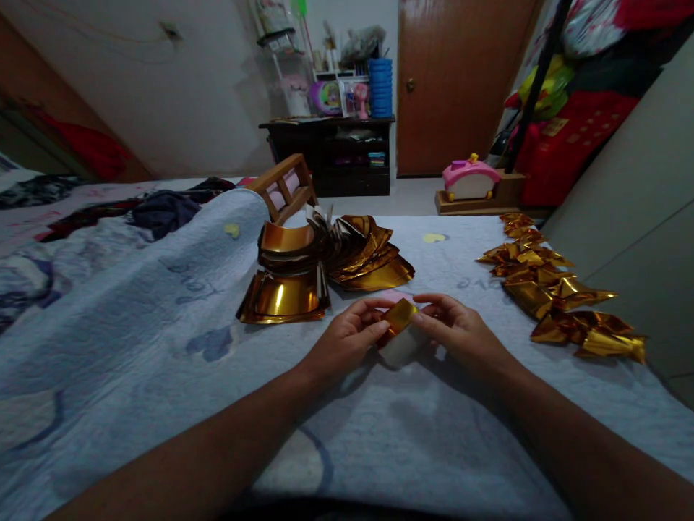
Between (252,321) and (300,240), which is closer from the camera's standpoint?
(252,321)

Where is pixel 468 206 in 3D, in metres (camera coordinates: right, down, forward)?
(0.608, -0.361, 1.047)

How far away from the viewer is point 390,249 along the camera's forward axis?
45.0 cm

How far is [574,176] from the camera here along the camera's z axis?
76.9 cm

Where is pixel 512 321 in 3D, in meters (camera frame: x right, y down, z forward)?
(0.248, 0.121, 0.311)

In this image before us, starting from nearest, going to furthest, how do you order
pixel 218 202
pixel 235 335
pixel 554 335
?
pixel 554 335 < pixel 235 335 < pixel 218 202

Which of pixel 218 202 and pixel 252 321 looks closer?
pixel 252 321

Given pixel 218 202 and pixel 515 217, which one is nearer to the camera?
pixel 515 217

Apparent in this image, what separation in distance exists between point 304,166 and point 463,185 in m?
0.732

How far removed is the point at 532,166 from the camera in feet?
2.793

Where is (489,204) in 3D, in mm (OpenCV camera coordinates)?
(706, -370, 1025)

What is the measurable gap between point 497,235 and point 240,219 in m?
0.629

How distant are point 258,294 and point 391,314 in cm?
21.6

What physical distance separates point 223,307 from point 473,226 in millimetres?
577

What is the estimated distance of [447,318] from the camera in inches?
10.93

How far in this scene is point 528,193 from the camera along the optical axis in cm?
92.9

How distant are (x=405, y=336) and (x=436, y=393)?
3.67 inches

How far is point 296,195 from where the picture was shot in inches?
39.95

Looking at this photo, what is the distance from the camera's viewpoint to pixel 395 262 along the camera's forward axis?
0.430 meters

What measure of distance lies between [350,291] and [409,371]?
0.604 ft

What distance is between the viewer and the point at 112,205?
997 mm

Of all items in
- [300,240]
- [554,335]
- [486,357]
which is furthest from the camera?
[300,240]

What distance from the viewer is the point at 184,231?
492 millimetres
